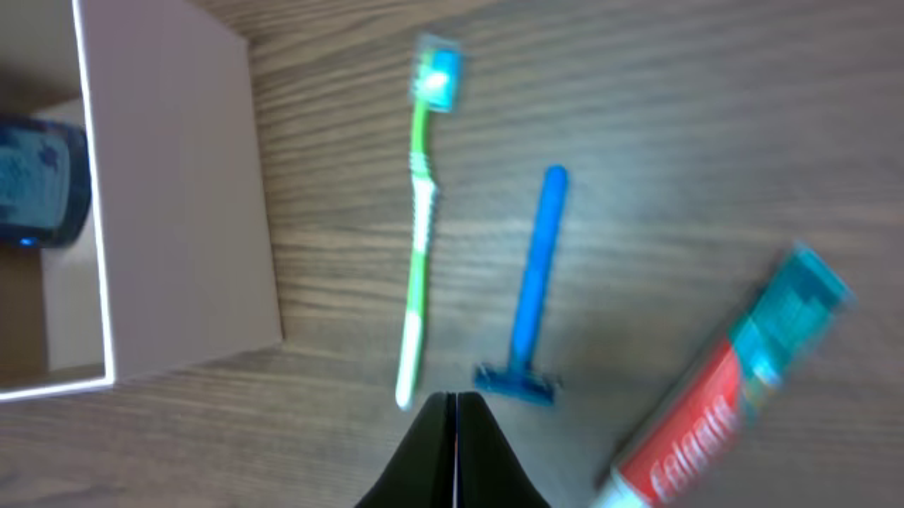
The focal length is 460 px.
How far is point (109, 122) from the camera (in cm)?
18.3
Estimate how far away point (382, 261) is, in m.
0.251
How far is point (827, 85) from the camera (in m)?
0.199
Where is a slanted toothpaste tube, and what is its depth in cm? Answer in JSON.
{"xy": [701, 416], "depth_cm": 19.0}
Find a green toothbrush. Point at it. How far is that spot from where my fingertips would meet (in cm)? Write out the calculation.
Where the fingertips would meet: pixel (446, 420), depth ≈ 9.5 cm
Green toothbrush: pixel (438, 62), depth ≈ 23.5 cm
Forward = object depth - fingertip depth = 23.5 - 9.5 = 14.0 cm
Right of the fingertips ≈ -0.5 cm
Down from the fingertips ≈ -13.2 cm
Straight-line distance = √(forward² + right² + down²) = √(14.0² + (-0.5)² + (-13.2)²) = 19.2 cm
